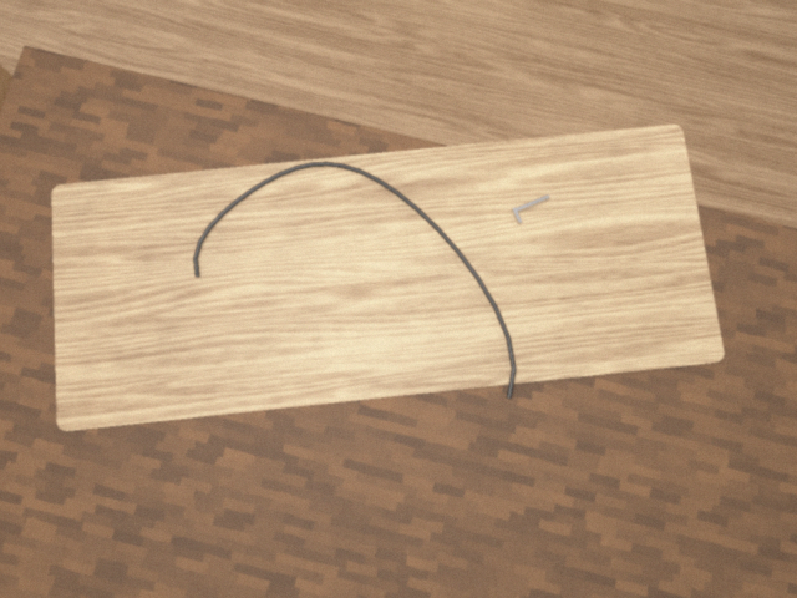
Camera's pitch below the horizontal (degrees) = 81
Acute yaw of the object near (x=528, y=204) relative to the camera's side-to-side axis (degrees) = 23
